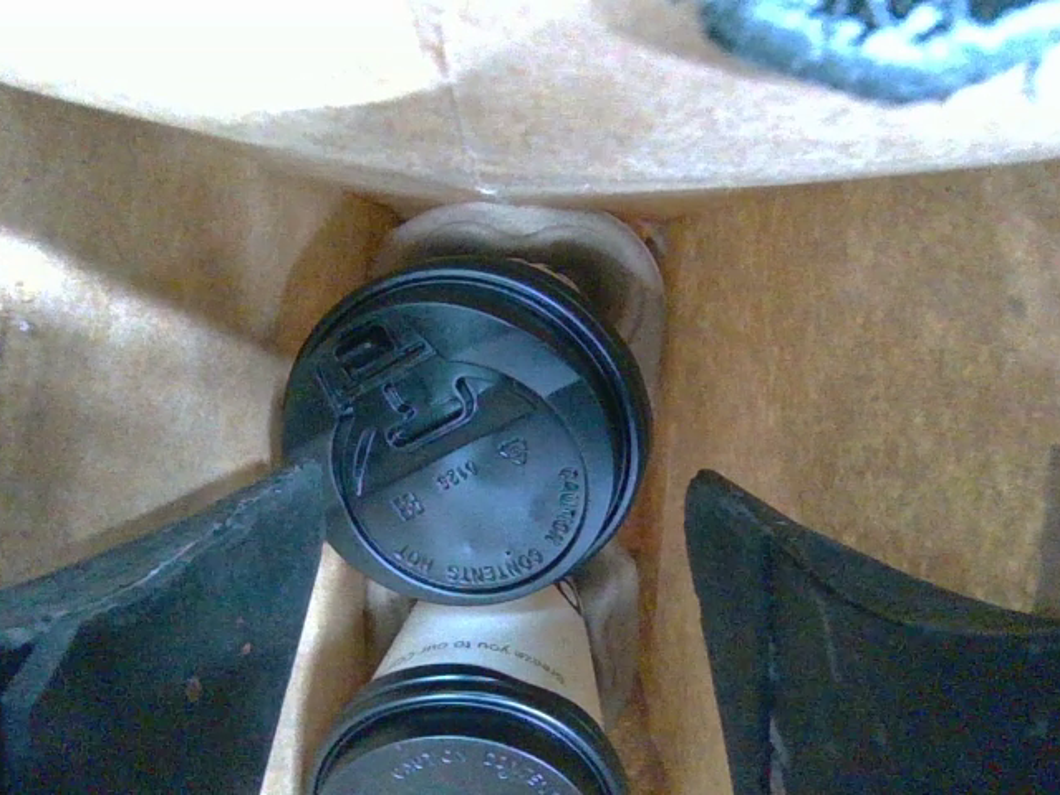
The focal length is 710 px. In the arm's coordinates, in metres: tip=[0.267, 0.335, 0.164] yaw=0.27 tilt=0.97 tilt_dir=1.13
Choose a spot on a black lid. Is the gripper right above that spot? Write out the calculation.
Black lid: at (467, 385)
Going straight down, the gripper lands at: (464, 465)
Offset right in the image: about 0.002 m
Offset up in the image: about 0.018 m
Image right, in the arm's axes = (cos(yaw), sin(yaw)) = (cos(0.27), sin(0.27)) = (0.964, 0.267)
Image up, in the arm's axes = (-sin(yaw), cos(yaw)) = (-0.267, 0.964)
Move = offset right * image right + offset up * image up = 0.002 * (0.964, 0.267) + 0.018 * (-0.267, 0.964) = (-0.003, 0.018) m
Goal = tip + move = (0.267, 0.335) + (-0.003, 0.018) = (0.264, 0.353) m
Distance to move = sqrt((-0.003)^2 + 0.018^2) = 0.018 m
Lined up (within 0.02 m)? 0.018 < 0.02, so yes
